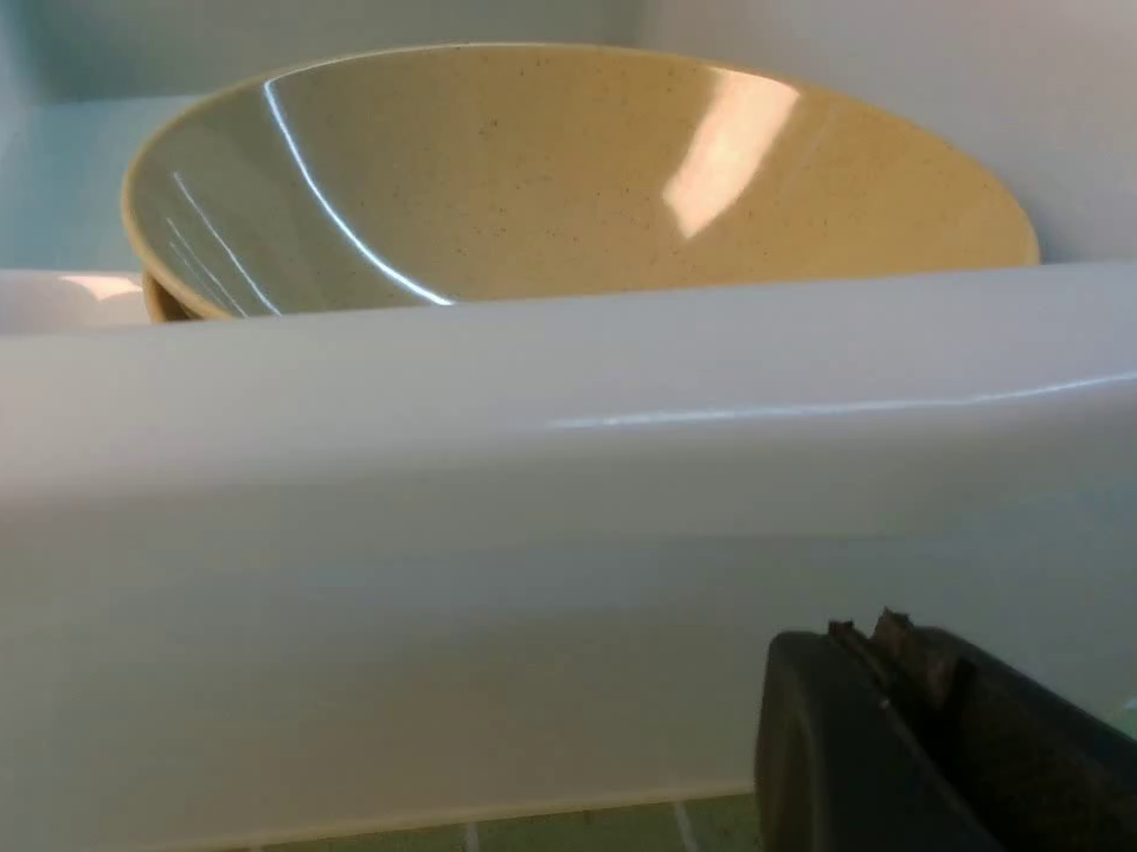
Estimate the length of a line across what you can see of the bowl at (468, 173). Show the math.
Actual size ≈ 21.6 cm
Opposite edges: (123, 196), (945, 142)
Size in the image = √((945 - 123)² + (196 - 142)²) = 824 px
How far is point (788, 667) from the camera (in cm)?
10.8
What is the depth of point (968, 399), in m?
0.145
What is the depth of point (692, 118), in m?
0.355
